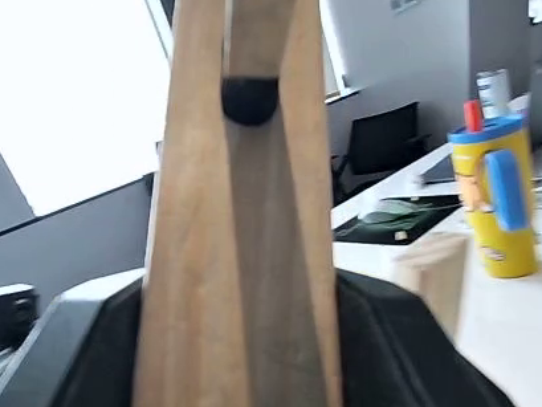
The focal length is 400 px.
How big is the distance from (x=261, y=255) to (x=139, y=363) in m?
0.034

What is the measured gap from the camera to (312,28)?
0.111m

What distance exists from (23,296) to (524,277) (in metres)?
0.597

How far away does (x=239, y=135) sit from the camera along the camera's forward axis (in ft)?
0.322

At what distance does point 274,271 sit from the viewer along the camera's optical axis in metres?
0.085

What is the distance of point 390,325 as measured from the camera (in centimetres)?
6.6

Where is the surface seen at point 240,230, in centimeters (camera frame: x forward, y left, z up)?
(8.8, 0.7, -0.6)

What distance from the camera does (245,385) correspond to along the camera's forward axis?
74mm

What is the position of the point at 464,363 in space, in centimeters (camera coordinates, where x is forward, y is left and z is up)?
(6.1, -2.9, -2.4)

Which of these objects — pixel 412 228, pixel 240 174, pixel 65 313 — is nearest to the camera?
pixel 65 313

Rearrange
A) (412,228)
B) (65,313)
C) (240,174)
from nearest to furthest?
(65,313) → (240,174) → (412,228)

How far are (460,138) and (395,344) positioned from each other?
0.556 metres

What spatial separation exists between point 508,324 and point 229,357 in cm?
50.4

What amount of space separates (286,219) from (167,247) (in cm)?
2.7

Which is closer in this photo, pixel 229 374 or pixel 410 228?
pixel 229 374

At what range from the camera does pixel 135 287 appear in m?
0.080

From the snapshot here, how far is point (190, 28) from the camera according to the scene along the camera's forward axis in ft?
0.359

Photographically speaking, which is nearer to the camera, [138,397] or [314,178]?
[138,397]

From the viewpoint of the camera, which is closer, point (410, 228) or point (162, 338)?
point (162, 338)

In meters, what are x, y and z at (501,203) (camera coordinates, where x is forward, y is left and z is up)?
(0.525, -0.274, -0.004)

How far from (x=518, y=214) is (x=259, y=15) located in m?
0.523

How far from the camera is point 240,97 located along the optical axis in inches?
3.86

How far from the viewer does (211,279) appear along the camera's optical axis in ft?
0.271
